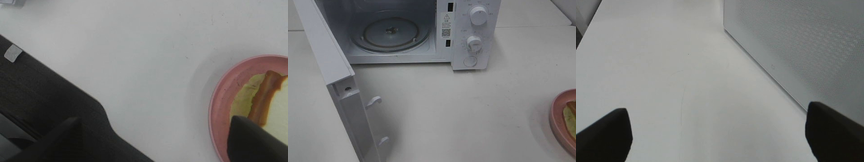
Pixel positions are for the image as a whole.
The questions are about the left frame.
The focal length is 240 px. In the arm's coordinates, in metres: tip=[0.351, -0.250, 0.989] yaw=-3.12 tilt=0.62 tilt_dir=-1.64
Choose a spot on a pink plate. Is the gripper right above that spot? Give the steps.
Pink plate: at (225, 98)
Going straight down, the gripper lands at: (141, 134)
Offset right in the image ≈ 0.124 m
Offset up in the image ≈ 0.052 m
Image right, in the arm's axes = (cos(yaw), sin(yaw)) = (cos(-3.12), sin(-3.12)) = (-1.000, -0.022)
Image up, in the arm's axes = (-sin(yaw), cos(yaw)) = (0.022, -1.000)
Move = offset right × image right + offset up × image up = 0.124 × (-1.000, -0.022) + 0.052 × (0.022, -1.000) = (-0.123, -0.055) m
Target = tip + move = (0.351, -0.250) + (-0.123, -0.055) = (0.228, -0.305) m
Length of the move = √((-0.123)² + (-0.055)²) = 0.135 m
Lined up (within 0.02 m)? 0.135 ≥ 0.02, so no
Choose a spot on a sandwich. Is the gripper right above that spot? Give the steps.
Sandwich: at (280, 107)
Going straight down, the gripper lands at: (141, 134)
Offset right in the image ≈ 0.182 m
Offset up in the image ≈ 0.036 m
Image right, in the arm's axes = (cos(yaw), sin(yaw)) = (cos(-3.12), sin(-3.12)) = (-1.000, -0.022)
Image up, in the arm's axes = (-sin(yaw), cos(yaw)) = (0.022, -1.000)
Move = offset right × image right + offset up × image up = 0.182 × (-1.000, -0.022) + 0.036 × (0.022, -1.000) = (-0.181, -0.040) m
Target = tip + move = (0.351, -0.250) + (-0.181, -0.040) = (0.170, -0.290) m
Length of the move = √((-0.181)² + (-0.040)²) = 0.185 m
Lined up (within 0.02 m)? 0.185 ≥ 0.02, so no
